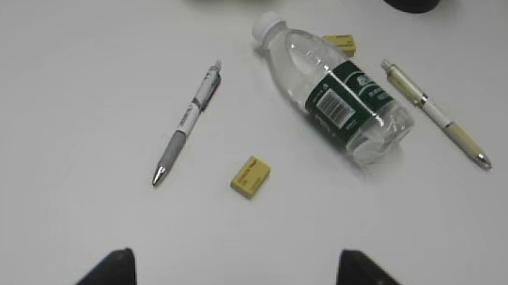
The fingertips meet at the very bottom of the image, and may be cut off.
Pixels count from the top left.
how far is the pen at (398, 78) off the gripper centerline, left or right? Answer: Right 17 centimetres
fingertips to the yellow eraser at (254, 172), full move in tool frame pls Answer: Right 2 centimetres, down 8 centimetres and forward 27 centimetres
